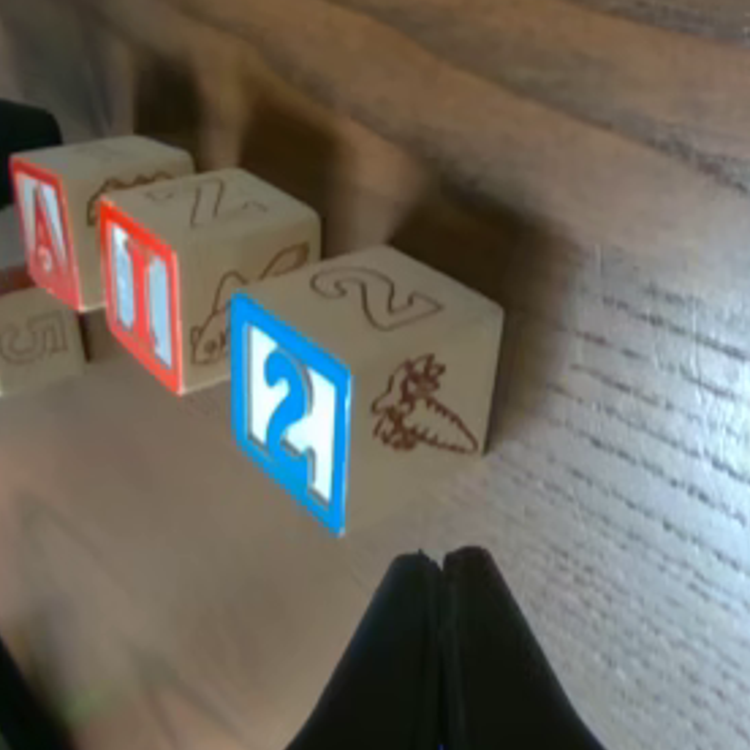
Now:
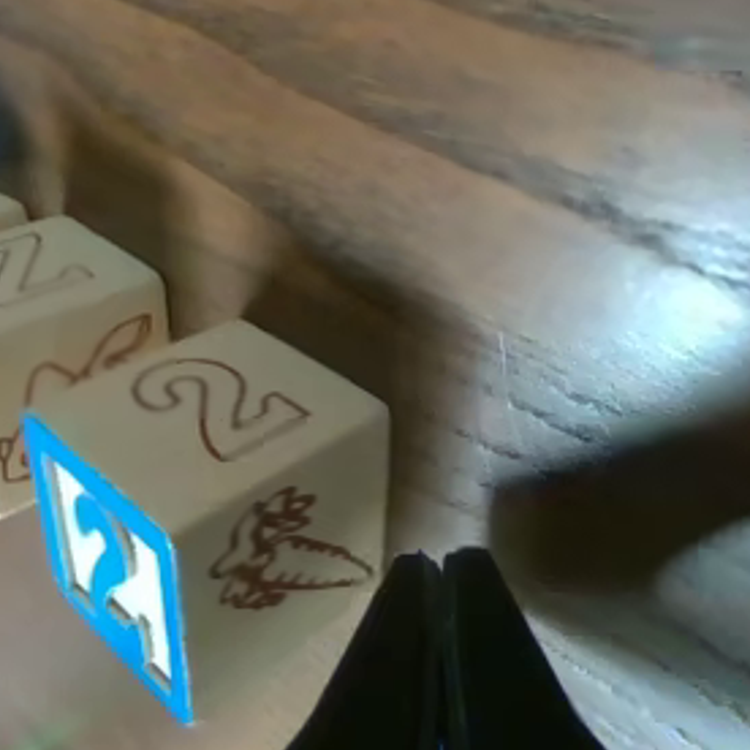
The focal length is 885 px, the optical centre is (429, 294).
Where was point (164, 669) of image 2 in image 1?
[323, 491]
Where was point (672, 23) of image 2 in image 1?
[733, 16]
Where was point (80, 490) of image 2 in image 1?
[272, 347]
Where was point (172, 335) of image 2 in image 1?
[326, 258]
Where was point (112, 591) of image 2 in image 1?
[286, 431]
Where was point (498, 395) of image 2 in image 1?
[591, 293]
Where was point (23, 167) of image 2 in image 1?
[198, 129]
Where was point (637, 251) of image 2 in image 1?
[701, 176]
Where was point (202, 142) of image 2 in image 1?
[368, 106]
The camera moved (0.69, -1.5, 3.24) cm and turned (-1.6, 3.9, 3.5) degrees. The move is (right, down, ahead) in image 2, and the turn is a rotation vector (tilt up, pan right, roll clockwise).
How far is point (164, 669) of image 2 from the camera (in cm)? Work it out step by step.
Match in image 1: (323, 491)
Lens distortion: small
Without the rotation = (323, 491) rotated by (1.6, -3.9, -3.5) degrees = (274, 475)
Parallax in y = 475 − 669 = -194 px
Pixels from centre = 475 − 294 = 181 px
Depth = (focal length × move down − pixels from centre × move ahead) ÷ parallax = (885 × (-1.5) − 181 × 3.24) ÷ (-194) = (-1327.5 − 586.44) ÷ (-194) = -1913.94 ÷ (-194) = 9.9 cm
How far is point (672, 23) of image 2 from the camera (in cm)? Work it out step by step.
Match in image 1: (733, 16)
Lens distortion: small
Without the rotation = (733, 16) rotated by (1.6, -3.9, -3.5) degrees = (652, -22)
Parallax in y = -22 − 23 = -45 px
Pixels from centre = -22 − 294 = -316 px
Depth = (focal length × move down − pixels from centre × move ahead) ÷ parallax = (885 × (-1.5) − (-316) × 3.24) ÷ (-45) = (-1327.5 − (-1023.84)) ÷ (-45) = -303.66 ÷ (-45) = 6.7 cm
